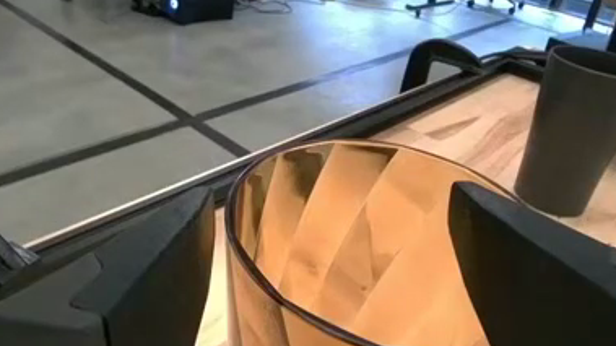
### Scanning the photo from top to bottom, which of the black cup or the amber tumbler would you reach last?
the amber tumbler

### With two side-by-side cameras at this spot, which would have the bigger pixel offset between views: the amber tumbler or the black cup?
the amber tumbler

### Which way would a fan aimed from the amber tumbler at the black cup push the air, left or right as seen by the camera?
right

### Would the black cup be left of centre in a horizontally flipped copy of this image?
yes

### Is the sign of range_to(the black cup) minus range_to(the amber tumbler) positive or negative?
positive

